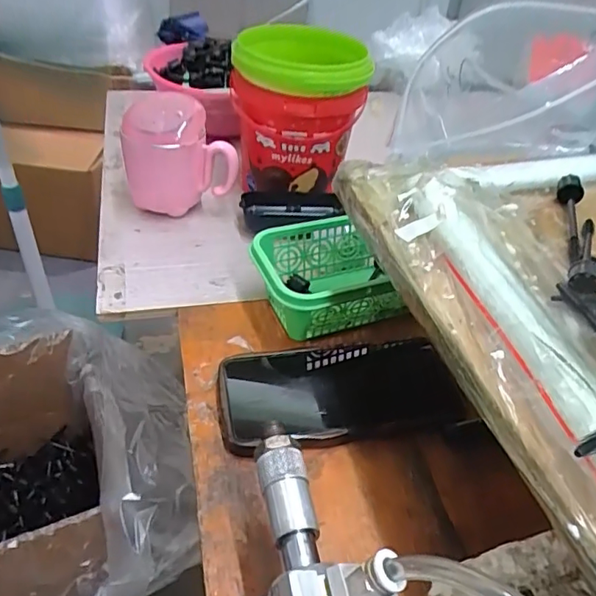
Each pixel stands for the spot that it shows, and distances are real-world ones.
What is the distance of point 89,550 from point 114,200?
1.229 ft

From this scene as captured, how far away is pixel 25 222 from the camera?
1.127 m

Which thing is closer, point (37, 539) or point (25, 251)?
point (37, 539)

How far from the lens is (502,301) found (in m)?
0.247

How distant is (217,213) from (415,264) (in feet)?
1.005

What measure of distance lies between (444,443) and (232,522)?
146 millimetres

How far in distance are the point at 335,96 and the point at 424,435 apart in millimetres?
310

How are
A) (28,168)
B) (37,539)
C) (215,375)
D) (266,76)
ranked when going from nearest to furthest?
(215,375) < (266,76) < (37,539) < (28,168)

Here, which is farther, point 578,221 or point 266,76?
point 266,76

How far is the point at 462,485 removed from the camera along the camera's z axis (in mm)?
339

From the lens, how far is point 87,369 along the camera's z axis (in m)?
0.715

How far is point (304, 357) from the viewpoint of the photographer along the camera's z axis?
0.425 m

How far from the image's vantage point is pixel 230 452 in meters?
0.343

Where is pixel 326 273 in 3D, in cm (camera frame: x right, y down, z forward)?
(2.5, -2.2, 48.0)

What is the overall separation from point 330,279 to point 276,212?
111 millimetres

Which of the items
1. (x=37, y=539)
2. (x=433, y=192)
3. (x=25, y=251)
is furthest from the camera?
(x=25, y=251)

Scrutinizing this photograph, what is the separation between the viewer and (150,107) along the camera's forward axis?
51.2cm

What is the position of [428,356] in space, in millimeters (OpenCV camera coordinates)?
(133, 60, 545)

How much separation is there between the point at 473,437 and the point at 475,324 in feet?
0.456

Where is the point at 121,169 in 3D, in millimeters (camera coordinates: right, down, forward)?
(-204, -148, 615)

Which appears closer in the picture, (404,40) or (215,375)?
(215,375)

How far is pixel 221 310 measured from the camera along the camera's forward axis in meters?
0.443

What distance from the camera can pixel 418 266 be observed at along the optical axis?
0.948 ft
